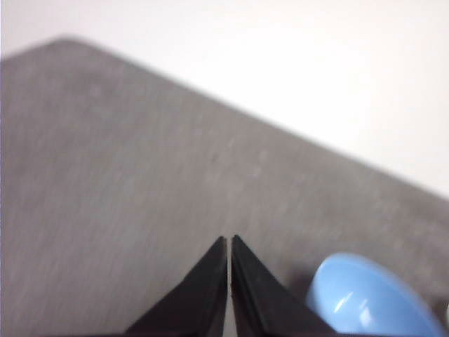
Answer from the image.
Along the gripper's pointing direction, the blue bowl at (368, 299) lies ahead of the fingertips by 6.0 in.
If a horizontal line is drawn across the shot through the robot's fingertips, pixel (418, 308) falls below it.
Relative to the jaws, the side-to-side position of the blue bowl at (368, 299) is 5.5 in right.
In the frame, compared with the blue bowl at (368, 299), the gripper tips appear higher.
